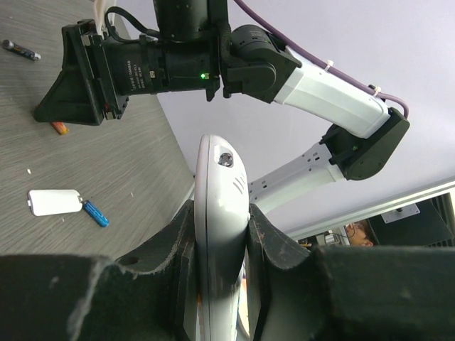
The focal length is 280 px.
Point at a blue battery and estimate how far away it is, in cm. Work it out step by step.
Location: (89, 207)
Edge pixels: (83, 202), (107, 225)
Apparent size = √((107 - 83)² + (225 - 202)²) = 33 px
Real size ≈ 4.3 cm
Distance = focal length · real size / apparent size = 280 · 4.3 / 33 = 36.5 cm
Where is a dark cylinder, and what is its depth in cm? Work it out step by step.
Location: (182, 19)
Edge pixels: (157, 20), (208, 20)
Apparent size = 208 - 157 = 51 px
Real size ≈ 4.9 cm
Distance = focal length · real size / apparent size = 280 · 4.9 / 51 = 26.9 cm
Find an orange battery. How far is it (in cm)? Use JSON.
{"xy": [60, 128], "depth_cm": 34.5}
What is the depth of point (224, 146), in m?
0.110
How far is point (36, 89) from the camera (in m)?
0.337
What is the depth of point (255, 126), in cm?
80.9
